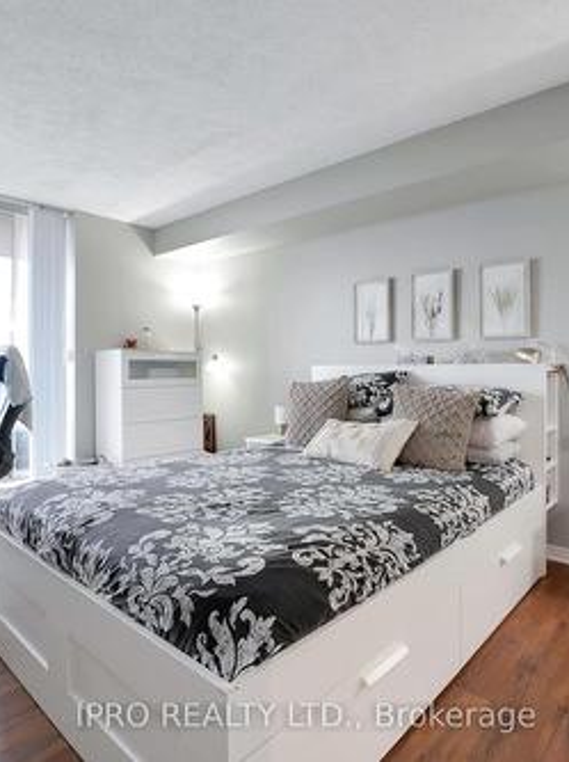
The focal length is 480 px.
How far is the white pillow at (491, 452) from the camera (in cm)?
247.9
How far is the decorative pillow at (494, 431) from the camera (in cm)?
247.5
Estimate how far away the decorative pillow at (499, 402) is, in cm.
256.5
